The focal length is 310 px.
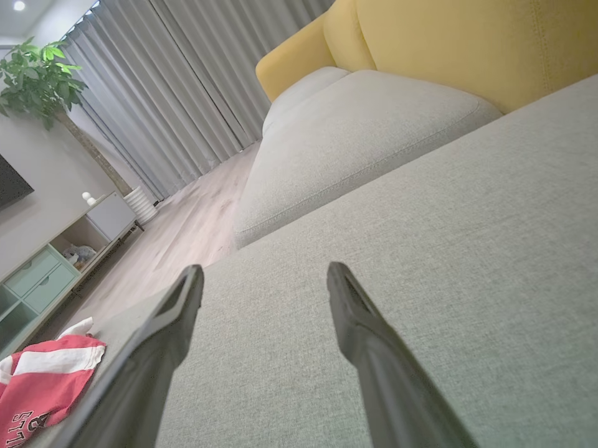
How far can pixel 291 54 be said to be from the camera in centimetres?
256.1

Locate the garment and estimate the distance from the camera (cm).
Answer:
(23, 389), 32.5 cm

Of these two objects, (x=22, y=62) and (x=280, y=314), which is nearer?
(x=280, y=314)

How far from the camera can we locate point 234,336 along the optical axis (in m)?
0.280

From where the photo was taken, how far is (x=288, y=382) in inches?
8.33

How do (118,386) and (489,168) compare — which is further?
(489,168)

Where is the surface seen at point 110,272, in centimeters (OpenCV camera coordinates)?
(-157.6, 40.0, 237.7)

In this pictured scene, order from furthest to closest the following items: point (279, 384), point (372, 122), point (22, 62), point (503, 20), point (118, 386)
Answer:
1. point (22, 62)
2. point (372, 122)
3. point (503, 20)
4. point (279, 384)
5. point (118, 386)

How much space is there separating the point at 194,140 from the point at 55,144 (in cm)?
143.2

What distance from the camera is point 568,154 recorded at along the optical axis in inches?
11.01

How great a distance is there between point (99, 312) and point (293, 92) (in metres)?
1.880

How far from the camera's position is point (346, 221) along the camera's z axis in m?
0.362

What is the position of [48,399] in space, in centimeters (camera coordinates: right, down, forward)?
(-31.2, 22.0, 32.6)

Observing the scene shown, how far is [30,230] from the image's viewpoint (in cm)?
224.0

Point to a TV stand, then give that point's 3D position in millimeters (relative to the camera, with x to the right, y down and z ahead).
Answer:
(17,292), at (-1748, 417, 1660)

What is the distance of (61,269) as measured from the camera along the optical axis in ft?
6.534

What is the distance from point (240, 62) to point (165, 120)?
1078mm

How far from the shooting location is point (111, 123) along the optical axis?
3.525 meters

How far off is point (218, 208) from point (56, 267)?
4.051 feet
